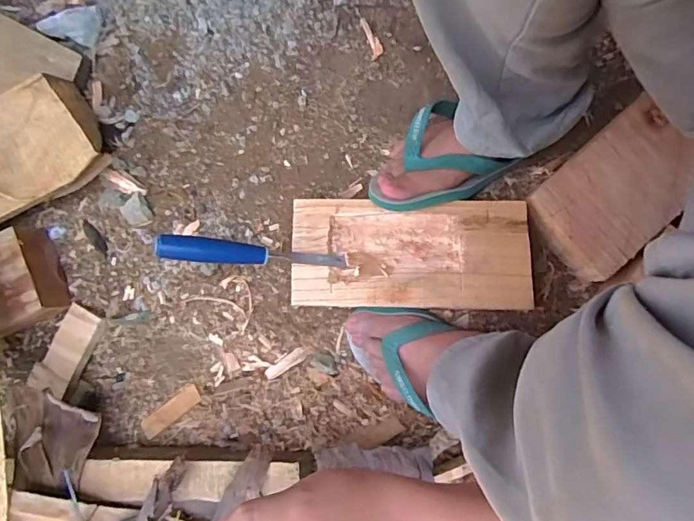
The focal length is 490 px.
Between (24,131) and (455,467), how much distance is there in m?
0.612

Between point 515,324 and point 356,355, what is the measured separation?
0.192 meters

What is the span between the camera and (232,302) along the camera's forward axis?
0.610 meters

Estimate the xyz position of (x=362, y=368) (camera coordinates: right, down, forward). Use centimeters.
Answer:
(1.8, 12.7, 57.8)

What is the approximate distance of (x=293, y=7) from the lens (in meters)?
0.618

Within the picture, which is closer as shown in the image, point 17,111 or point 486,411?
point 486,411

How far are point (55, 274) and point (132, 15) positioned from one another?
0.350 meters

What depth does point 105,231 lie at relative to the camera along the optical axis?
0.646 m

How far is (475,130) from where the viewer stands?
49.6 cm

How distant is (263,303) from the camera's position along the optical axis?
0.608m

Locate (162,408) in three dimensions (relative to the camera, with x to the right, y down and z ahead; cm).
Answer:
(-22.6, 18.1, 60.7)

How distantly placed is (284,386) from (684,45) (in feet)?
1.620

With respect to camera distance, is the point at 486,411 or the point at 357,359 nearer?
the point at 486,411

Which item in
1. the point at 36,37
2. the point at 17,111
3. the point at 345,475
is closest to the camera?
the point at 345,475

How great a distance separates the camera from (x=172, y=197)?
62.4cm

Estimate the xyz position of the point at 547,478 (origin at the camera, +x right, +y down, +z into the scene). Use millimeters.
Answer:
(63, 68, 155)

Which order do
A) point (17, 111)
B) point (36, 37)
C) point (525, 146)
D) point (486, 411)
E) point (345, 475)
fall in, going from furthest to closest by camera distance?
1. point (36, 37)
2. point (17, 111)
3. point (525, 146)
4. point (345, 475)
5. point (486, 411)

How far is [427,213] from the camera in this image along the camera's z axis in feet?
1.819

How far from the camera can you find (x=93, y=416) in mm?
548

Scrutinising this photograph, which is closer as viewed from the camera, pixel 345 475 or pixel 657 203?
pixel 345 475

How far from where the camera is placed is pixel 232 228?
616 mm

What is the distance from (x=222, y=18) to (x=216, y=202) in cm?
23.6

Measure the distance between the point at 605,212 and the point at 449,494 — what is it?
353 millimetres
